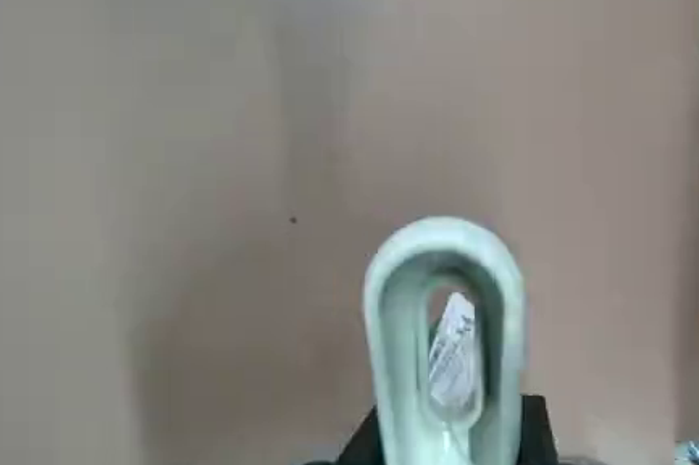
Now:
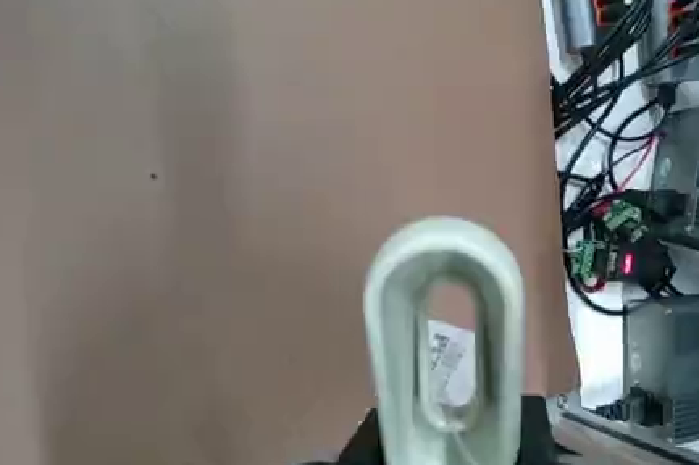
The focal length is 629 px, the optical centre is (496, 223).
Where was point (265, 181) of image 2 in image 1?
[398, 221]
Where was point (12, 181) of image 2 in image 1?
[170, 228]
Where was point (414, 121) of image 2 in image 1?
[552, 153]
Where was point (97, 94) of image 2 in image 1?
[242, 141]
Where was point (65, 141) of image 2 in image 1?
[214, 188]
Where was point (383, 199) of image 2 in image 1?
[516, 236]
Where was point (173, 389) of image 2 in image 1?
[309, 420]
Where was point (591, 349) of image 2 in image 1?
out of view
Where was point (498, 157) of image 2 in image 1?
[642, 188]
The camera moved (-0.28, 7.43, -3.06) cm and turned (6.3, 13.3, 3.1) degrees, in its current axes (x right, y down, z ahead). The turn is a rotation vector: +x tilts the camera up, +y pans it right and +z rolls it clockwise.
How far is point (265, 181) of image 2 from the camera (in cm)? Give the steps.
In image 1: (398, 221)
Lens distortion: small
Corrected for the turn = (398, 221) rotated by (-6.3, -13.3, -3.1) degrees = (241, 303)
Shift in y = 303 - 181 = 122 px
Pixels from centre = 303 - 223 = 80 px
Depth = (focal length × move down - pixels from centre × move ahead) / shift = (629 × 7.43 - 80 × (-3.06)) / 122 = (4673.47 - (-244.8)) / 122 = 4918.27 / 122 = 40.3 cm
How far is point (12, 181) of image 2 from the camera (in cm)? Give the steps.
In image 1: (170, 228)
Lens distortion: too large to triangulate
Estimated depth ≈ 33.4 cm
